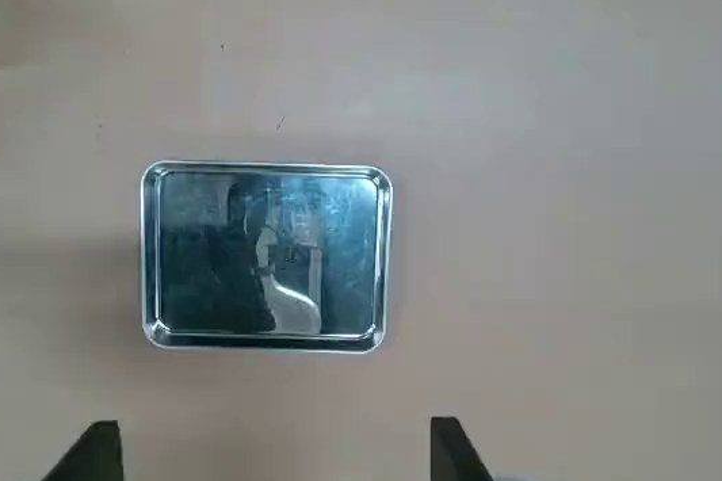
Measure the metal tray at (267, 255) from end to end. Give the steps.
Physical span ≈ 27.0 cm
Opposite edges: (141, 253), (388, 259)
Apparent span = √((388 - 141)² + (259 - 253)²) = 247 px
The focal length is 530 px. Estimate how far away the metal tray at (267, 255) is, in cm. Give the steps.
Distance = focal length · physical span / apparent span = 530 · 27.0 / 247 = 57.9 cm
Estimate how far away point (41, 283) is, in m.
0.584
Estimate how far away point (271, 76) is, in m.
0.555
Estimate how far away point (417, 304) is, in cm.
58.7
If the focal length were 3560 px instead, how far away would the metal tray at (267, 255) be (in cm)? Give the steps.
Distance = focal length · physical span / apparent span = 3560 · 27.0 / 247 = 389.1 cm
